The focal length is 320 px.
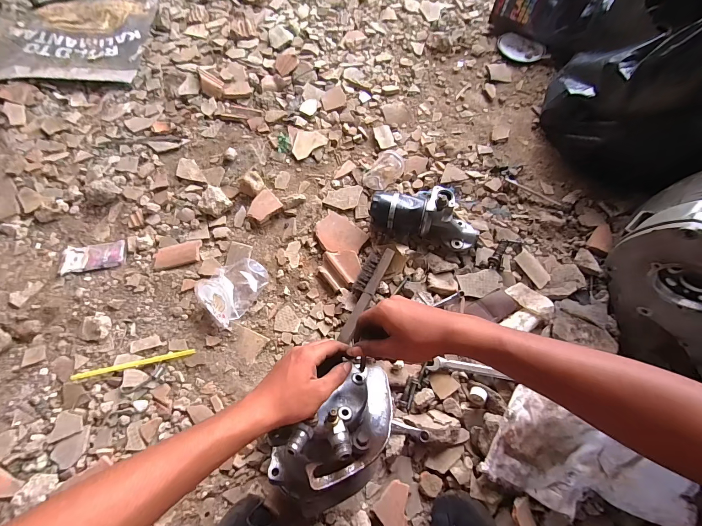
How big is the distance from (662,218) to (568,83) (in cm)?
58.2

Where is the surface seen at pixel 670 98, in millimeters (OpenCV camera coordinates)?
(636, -327, 631)

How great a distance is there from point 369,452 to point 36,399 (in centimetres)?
57.5

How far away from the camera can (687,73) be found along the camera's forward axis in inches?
23.55

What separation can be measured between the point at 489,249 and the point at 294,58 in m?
0.752

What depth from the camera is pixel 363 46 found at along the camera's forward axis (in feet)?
3.096

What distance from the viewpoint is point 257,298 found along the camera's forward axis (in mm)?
628

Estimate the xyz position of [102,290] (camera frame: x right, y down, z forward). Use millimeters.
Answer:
(-485, 53, 619)

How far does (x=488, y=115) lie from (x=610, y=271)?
59.1 centimetres

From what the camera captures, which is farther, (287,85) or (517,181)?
(287,85)

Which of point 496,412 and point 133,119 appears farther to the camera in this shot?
point 133,119

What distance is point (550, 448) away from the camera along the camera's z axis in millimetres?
509

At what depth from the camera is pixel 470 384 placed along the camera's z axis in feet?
1.929

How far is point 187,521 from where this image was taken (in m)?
0.495

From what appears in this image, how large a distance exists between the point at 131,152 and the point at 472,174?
836 mm

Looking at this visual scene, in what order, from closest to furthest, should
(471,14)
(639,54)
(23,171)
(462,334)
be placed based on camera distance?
(462,334) → (639,54) → (23,171) → (471,14)

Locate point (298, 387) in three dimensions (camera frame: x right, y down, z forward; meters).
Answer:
(-0.058, 0.137, 0.349)

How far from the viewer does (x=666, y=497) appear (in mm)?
473

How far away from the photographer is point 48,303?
60.1 cm

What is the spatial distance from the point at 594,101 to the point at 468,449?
2.517 feet

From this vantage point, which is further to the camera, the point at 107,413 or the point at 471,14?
the point at 471,14

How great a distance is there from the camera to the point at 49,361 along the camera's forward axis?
56.1 cm

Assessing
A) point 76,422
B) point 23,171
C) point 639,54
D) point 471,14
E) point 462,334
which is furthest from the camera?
point 471,14
